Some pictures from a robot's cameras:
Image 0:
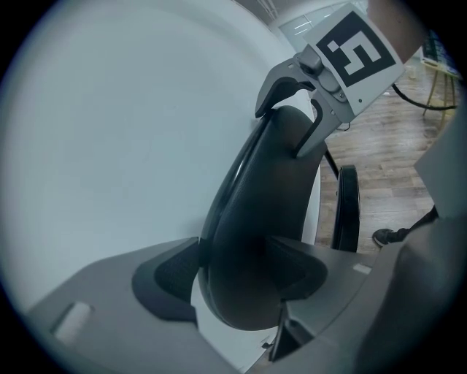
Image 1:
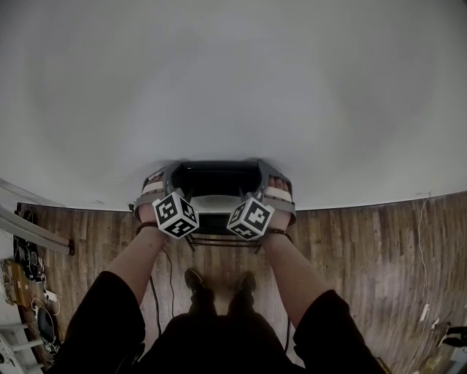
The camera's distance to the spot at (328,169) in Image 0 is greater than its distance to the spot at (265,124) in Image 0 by 78 cm.
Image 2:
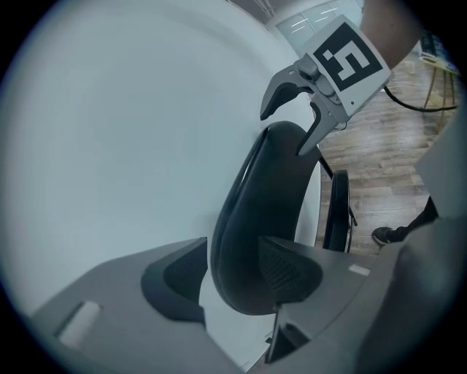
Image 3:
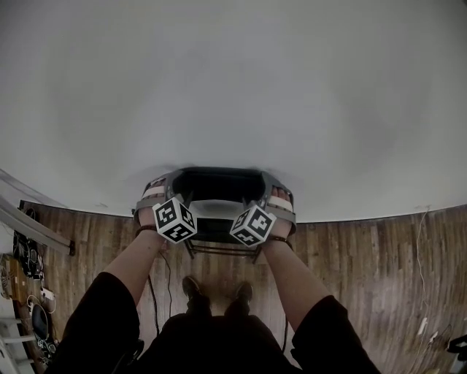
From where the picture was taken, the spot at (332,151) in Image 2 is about 99 cm away.
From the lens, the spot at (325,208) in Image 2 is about 76 cm away.
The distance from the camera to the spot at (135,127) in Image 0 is 9 cm.
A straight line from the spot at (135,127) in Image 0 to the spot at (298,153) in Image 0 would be 20 cm long.
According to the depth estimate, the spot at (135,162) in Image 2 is 10 cm from the camera.
